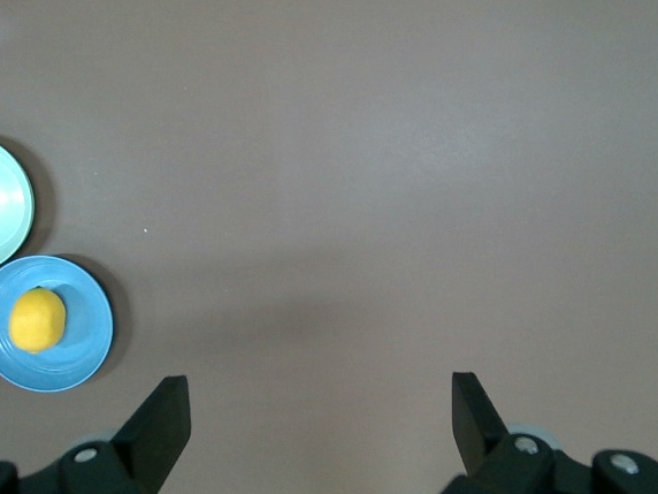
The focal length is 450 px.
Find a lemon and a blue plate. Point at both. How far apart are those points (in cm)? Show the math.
Lemon: pixel (39, 312), depth ≈ 59.4 cm
Blue plate: pixel (60, 367), depth ≈ 64.4 cm
Offset across the image ≈ 9.1 cm
Depth offset = 64.4 − 59.4 = 5.0 cm
Total distance = √(offset across the image² + depth offset²) = √(9.1² + 5.0²) = 10.4 cm
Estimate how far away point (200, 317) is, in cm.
64.7
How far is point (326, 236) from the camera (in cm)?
63.4
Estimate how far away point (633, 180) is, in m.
0.62
